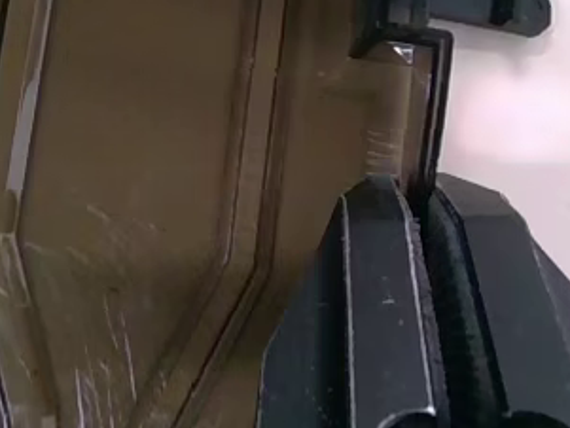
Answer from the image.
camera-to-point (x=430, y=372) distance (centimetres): 6.4
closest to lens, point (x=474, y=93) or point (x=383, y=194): point (x=383, y=194)
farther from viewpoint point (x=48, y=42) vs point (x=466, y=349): point (x=48, y=42)
